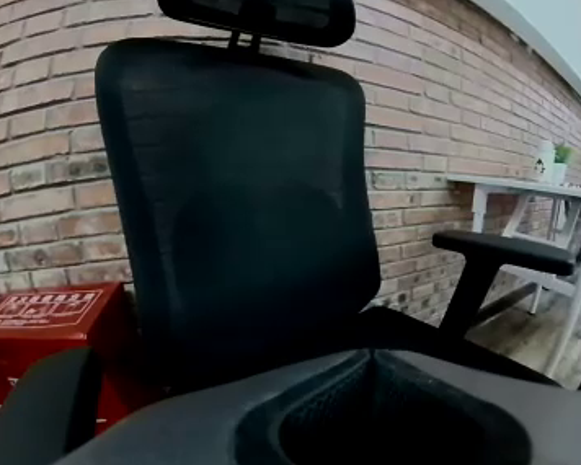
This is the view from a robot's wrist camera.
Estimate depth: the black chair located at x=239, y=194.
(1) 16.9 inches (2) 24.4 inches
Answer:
(1)
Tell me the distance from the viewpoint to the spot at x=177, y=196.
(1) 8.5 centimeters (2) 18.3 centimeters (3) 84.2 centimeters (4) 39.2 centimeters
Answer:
(4)
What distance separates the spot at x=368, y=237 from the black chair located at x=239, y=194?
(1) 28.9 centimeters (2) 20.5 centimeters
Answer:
(1)
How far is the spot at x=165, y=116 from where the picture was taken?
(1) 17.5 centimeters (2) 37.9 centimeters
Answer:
(2)
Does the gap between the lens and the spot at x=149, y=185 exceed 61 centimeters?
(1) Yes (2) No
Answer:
(2)
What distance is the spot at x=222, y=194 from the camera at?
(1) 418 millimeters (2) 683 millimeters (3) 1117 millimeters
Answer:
(1)
